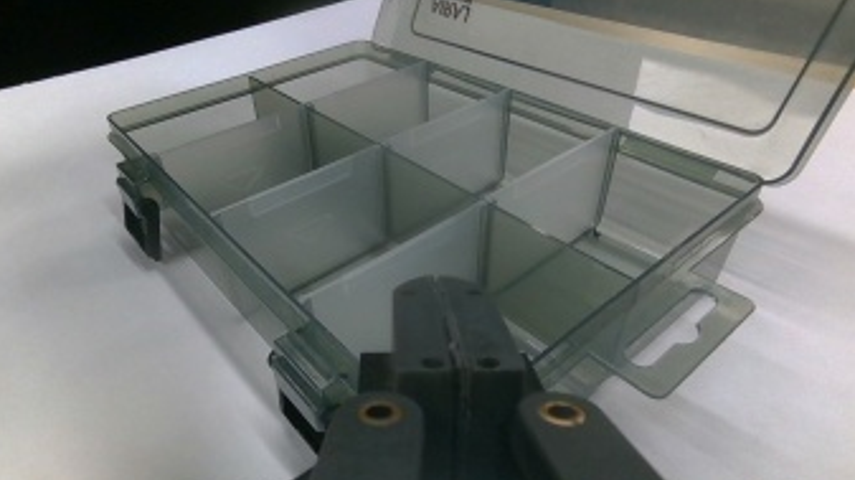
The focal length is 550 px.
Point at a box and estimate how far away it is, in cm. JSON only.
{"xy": [531, 148], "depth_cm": 21.6}
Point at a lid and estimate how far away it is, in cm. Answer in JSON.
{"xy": [714, 69], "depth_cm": 16.8}
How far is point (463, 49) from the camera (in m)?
0.23
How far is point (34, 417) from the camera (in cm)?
16.0
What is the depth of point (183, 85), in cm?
36.4
